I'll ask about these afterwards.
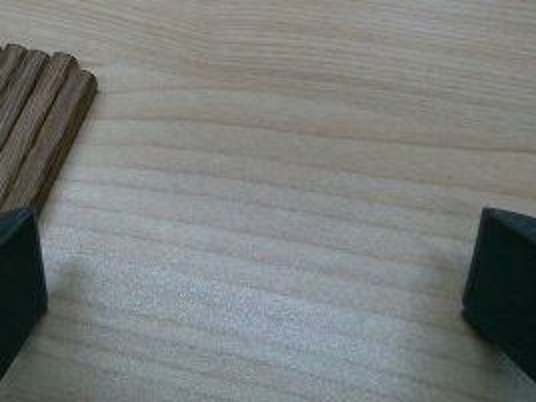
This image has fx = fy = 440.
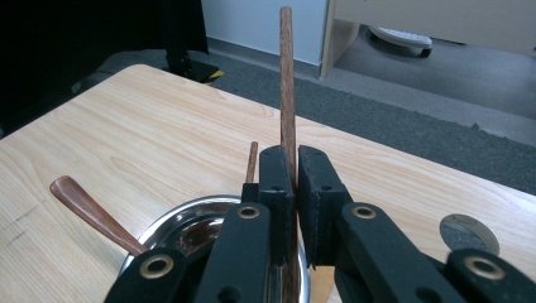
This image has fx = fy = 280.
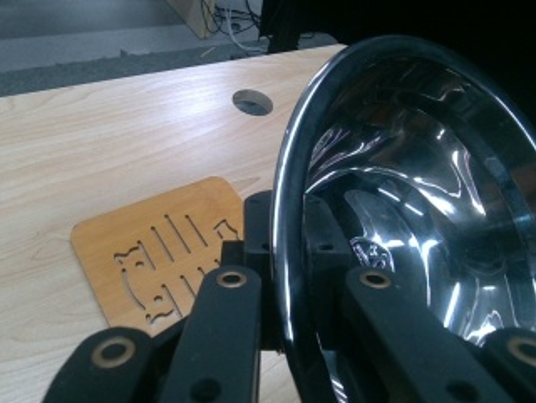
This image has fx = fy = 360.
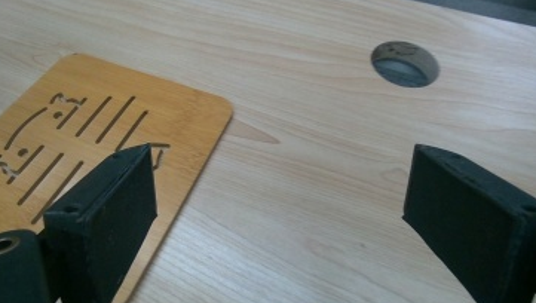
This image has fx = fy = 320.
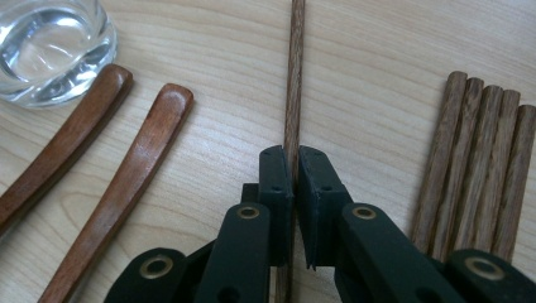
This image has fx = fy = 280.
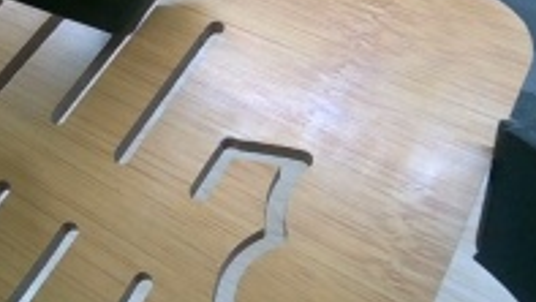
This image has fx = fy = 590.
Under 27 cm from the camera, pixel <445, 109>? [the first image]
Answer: yes
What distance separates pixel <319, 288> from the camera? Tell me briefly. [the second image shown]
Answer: The camera is 22.8 cm from pixel <319, 288>.
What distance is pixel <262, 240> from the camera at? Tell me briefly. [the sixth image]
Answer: Close to 8.6 cm.
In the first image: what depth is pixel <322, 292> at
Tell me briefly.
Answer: It's roughly 10.0 cm from the lens.
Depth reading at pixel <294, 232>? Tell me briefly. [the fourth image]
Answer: I'd say 17.2 cm.
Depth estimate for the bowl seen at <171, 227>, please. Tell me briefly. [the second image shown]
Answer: The bowl seen at <171, 227> sits about 22.5 cm away.
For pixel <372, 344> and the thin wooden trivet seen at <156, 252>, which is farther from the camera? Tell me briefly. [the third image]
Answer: The thin wooden trivet seen at <156, 252> is further away.
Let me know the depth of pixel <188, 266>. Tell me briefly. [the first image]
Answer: 9.9 cm from the camera.
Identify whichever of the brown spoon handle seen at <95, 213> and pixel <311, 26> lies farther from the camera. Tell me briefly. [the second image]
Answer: It's pixel <311, 26>.
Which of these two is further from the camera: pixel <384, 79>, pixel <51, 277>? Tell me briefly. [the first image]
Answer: It would be pixel <384, 79>.
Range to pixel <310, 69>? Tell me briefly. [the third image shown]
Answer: 51.2 cm or so.
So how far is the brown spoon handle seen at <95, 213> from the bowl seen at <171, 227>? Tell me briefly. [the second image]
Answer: Just about 5.6 cm.
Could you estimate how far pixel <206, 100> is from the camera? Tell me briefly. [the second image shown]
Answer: That's 41.6 cm.
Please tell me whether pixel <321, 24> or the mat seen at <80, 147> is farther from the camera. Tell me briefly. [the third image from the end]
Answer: Pixel <321, 24>, by depth.
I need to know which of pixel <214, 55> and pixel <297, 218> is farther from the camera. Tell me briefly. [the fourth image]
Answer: My answer is pixel <214, 55>.
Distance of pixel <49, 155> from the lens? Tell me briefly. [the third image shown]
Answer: About 30.7 cm from the camera.
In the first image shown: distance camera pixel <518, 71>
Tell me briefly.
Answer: It's 13.5 cm away.
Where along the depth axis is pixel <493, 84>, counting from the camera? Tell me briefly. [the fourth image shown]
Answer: About 23.4 cm.
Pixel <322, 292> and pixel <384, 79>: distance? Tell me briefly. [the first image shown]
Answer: Best guess: 6.6 cm.
